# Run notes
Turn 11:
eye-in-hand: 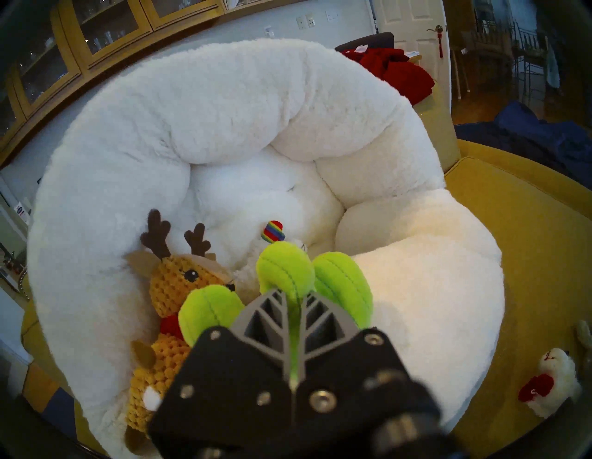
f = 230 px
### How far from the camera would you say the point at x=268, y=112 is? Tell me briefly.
About 0.21 m.

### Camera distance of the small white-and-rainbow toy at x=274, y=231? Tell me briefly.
Close to 0.31 m.

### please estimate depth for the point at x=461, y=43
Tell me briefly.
The camera is 1.97 m from the point at x=461, y=43.

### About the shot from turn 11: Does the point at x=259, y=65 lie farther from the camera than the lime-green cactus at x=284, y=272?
yes

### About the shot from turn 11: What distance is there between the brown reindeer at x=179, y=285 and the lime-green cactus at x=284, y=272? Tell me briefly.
0.10 m or so.

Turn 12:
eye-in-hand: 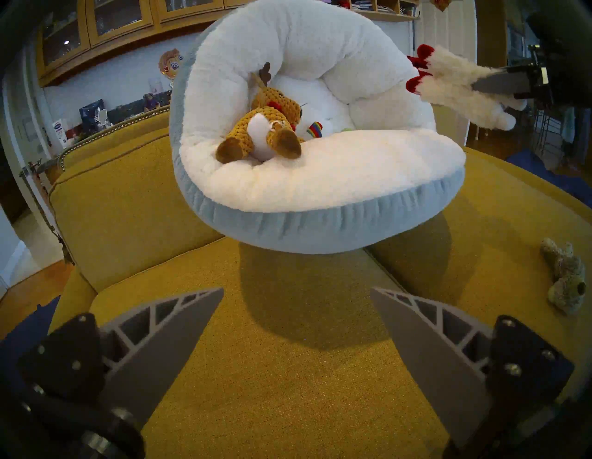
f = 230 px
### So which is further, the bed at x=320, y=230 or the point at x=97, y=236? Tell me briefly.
The point at x=97, y=236 is deeper.

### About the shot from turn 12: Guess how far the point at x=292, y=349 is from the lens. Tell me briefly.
0.26 m from the camera.

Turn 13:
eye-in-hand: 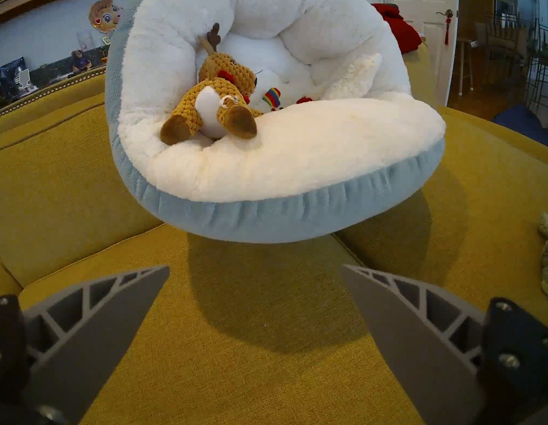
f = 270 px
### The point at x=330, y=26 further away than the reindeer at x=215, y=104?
yes

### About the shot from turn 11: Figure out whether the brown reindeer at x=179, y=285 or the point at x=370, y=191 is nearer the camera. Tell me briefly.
I'd say the brown reindeer at x=179, y=285.

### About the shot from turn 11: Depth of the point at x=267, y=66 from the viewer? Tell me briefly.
Close to 0.18 m.

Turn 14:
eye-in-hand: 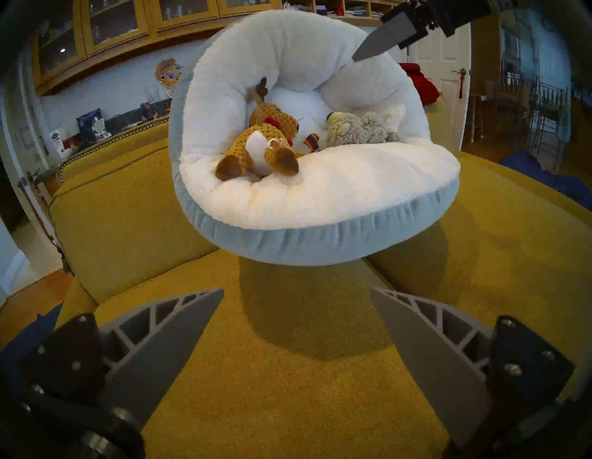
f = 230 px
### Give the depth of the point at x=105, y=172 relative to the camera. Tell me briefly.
Its depth is about 0.45 m.

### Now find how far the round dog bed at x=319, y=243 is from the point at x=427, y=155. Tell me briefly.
My estimate is 0.21 m.

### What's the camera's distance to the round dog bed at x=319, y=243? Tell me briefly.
Roughly 0.23 m from the viewpoint.

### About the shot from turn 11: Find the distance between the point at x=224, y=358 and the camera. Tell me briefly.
Depth: 0.07 m.

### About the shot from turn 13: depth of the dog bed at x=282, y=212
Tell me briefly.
Maybe 0.23 m.

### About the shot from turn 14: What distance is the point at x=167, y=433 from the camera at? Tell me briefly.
Approximately 0.21 m.

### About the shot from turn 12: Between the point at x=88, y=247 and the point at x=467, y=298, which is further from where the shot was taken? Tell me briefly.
It's the point at x=88, y=247.

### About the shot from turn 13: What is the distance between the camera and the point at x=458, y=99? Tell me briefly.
It's roughly 2.64 m from the lens.

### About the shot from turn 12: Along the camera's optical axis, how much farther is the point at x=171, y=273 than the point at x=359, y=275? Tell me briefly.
by 0.07 m

